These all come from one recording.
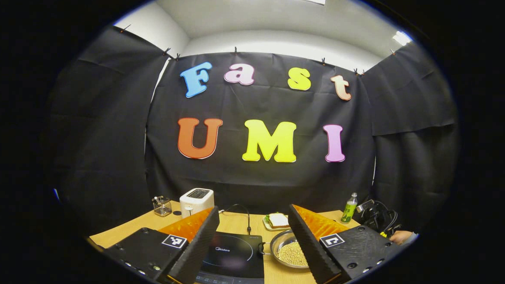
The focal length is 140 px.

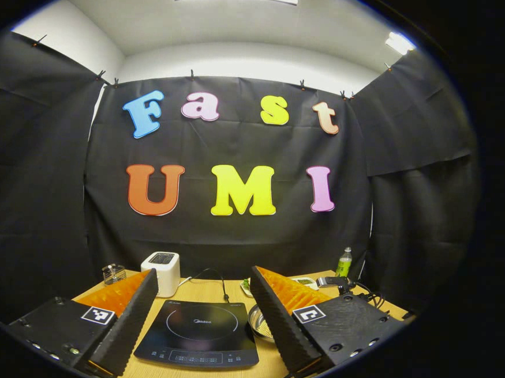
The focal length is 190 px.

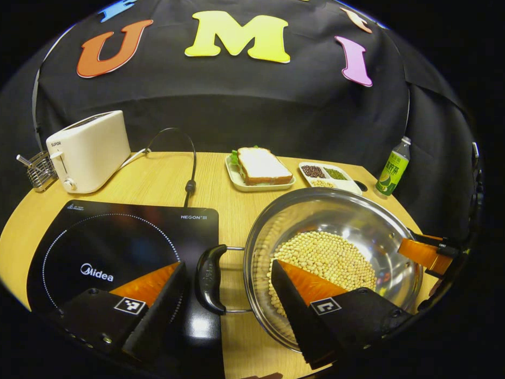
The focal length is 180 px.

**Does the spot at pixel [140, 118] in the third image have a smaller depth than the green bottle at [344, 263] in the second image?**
Yep.

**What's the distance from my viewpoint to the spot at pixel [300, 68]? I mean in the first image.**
0.974 m.

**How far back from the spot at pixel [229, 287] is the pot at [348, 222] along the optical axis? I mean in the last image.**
0.076 m.

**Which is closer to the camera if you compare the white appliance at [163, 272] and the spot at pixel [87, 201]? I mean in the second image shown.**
The white appliance at [163, 272].

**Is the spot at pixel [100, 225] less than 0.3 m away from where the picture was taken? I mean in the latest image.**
Yep.

